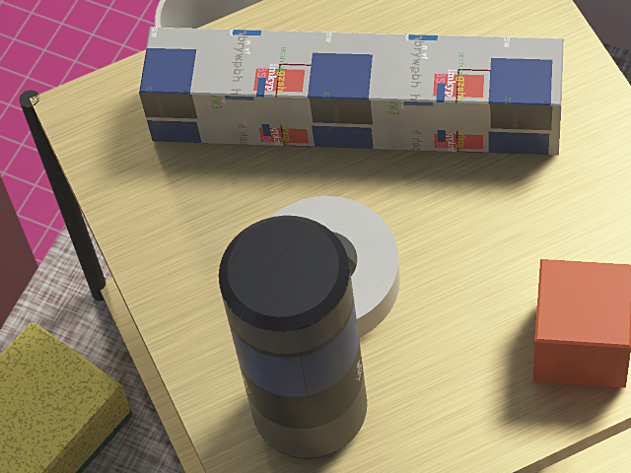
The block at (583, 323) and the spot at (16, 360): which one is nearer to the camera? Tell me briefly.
It looks like the block at (583, 323) is nearer.
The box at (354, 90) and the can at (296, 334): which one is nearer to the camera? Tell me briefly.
It looks like the can is nearer.
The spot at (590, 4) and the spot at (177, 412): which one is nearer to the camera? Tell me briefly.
It looks like the spot at (177, 412) is nearer.
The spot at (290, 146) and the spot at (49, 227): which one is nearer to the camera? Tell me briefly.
It looks like the spot at (290, 146) is nearer.
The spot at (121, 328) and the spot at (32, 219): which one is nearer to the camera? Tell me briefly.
It looks like the spot at (121, 328) is nearer.
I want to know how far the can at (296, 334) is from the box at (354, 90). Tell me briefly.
Looks like 191 mm.
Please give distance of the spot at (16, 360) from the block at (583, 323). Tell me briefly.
About 387 mm apart.
